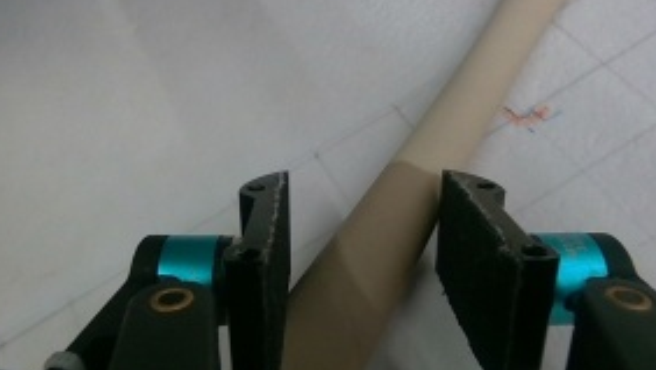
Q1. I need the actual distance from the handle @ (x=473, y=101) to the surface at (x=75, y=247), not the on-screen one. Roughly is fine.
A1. Approx. 0.11 m.

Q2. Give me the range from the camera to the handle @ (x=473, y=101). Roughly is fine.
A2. Approx. 0.12 m.

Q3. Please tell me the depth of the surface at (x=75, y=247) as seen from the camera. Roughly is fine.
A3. Approx. 0.13 m.

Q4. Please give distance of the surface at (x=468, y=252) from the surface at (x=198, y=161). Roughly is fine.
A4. Approx. 0.08 m.

